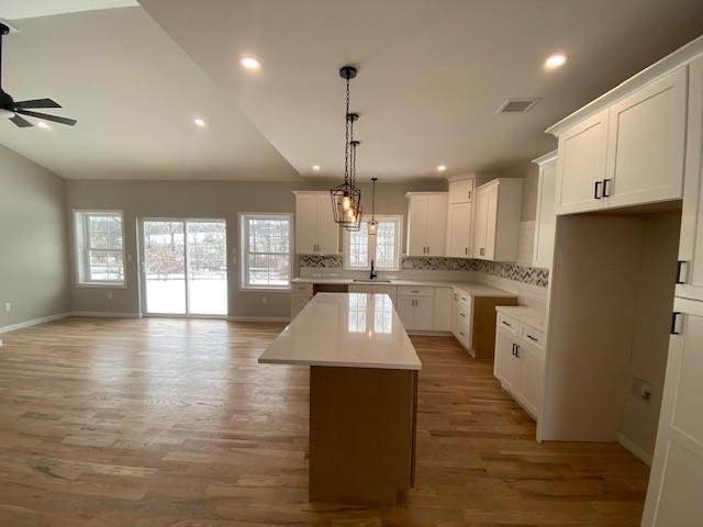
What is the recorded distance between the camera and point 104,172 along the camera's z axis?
555 cm

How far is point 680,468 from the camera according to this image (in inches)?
50.3

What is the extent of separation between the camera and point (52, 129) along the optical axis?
4.36 meters

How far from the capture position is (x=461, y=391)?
10.1 ft

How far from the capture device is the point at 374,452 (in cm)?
167

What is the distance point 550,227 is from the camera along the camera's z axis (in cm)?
273

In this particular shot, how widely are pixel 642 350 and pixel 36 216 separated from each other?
8.53 meters

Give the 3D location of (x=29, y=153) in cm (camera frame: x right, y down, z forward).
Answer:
(-550, -188, 503)

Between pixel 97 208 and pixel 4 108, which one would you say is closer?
pixel 4 108

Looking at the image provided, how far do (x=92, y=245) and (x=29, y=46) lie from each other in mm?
4165

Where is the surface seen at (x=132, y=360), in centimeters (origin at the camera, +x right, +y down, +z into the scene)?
(-278, 123, 374)

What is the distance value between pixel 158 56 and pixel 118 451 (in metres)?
3.50

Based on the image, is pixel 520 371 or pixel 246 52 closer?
pixel 246 52

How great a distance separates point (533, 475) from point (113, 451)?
2.93 meters

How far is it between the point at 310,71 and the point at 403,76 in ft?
2.06

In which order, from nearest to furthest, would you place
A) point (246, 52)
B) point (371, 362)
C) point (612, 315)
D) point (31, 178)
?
point (371, 362), point (246, 52), point (612, 315), point (31, 178)

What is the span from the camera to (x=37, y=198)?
530 cm

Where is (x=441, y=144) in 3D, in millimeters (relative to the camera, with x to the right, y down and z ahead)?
(1011, -1346, 3328)

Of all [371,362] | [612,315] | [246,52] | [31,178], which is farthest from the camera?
[31,178]

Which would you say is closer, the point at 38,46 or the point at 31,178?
the point at 38,46

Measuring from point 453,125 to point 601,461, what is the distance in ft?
9.63

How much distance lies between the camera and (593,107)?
1835mm

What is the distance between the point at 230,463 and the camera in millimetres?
2014
